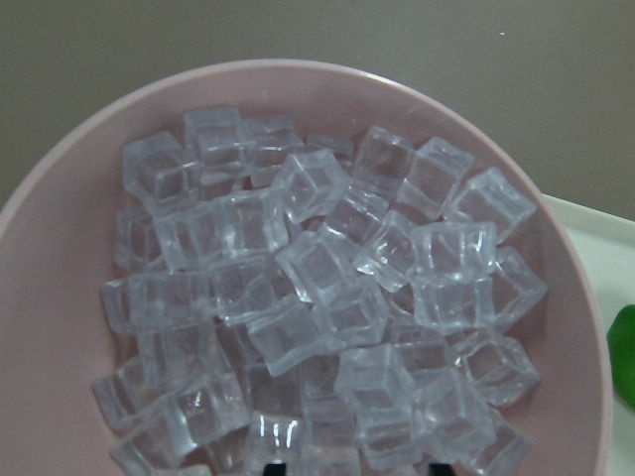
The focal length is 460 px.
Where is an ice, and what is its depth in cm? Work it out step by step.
Location: (488, 198)
Edges: (463, 185), (512, 231)
Size in the image = sqrt((512 - 463)^2 + (231 - 185)^2) = 67 px
Actual size: about 2.6 cm
Distance = focal length * actual size / size in the image = 460 * 2.6 / 67 = 17.9 cm
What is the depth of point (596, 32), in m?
0.37
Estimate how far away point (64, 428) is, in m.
0.16
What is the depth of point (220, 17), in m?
0.31
